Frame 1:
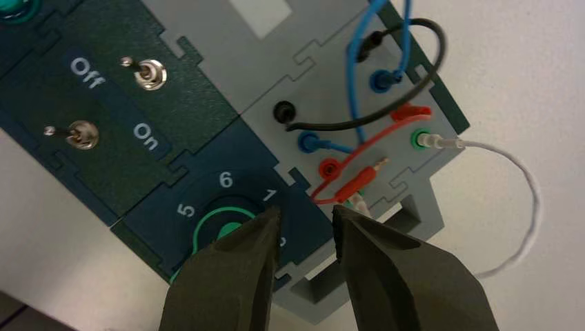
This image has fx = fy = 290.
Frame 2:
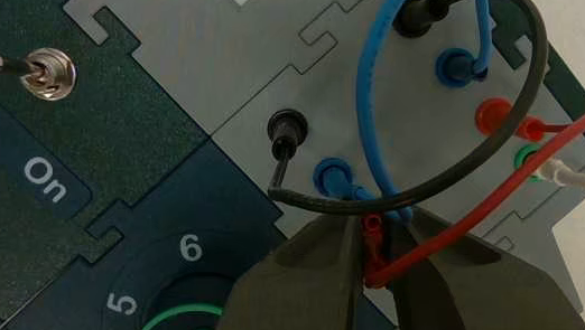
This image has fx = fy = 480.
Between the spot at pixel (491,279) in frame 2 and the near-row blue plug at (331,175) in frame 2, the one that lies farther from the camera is the near-row blue plug at (331,175) in frame 2.
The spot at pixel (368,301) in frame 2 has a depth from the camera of 178 mm.
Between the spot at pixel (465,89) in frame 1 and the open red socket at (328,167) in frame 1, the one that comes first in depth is the open red socket at (328,167) in frame 1.
